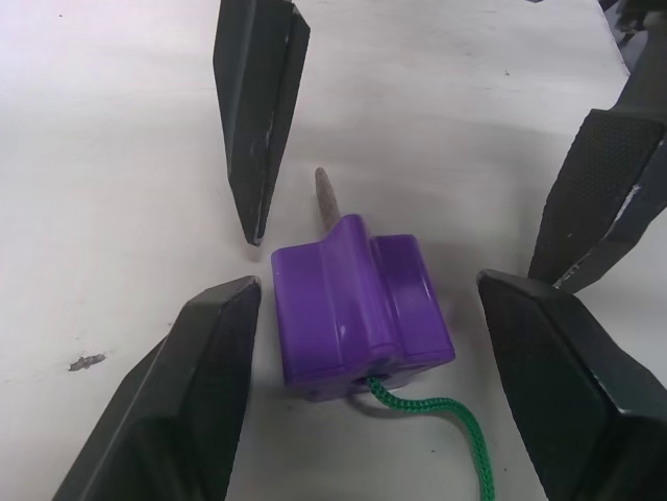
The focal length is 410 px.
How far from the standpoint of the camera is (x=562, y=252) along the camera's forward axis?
0.295ft

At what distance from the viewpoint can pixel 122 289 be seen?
9.8cm

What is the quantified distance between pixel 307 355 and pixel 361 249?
0.073 ft

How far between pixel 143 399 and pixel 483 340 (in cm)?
7.4

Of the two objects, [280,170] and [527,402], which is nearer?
[527,402]

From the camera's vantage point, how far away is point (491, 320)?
0.269 ft

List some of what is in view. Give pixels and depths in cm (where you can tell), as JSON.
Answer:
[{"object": "purple block", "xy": [353, 309], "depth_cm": 7.5}, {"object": "green lace", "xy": [470, 424]}]

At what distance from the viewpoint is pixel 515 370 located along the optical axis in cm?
7.4

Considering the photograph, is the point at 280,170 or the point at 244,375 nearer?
the point at 244,375

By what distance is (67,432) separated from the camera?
0.266 feet

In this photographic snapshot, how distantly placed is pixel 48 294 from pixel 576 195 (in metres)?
0.122

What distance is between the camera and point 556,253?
92 mm

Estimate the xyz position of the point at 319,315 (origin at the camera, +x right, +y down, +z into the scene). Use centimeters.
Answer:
(-0.3, 1.3, 8.0)

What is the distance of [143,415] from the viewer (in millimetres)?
54

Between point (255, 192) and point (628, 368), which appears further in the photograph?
point (255, 192)

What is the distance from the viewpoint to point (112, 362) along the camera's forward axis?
8.9 cm

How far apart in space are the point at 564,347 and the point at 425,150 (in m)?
0.084

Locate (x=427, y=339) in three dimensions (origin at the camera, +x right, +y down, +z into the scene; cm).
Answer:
(1.8, 1.7, 7.8)
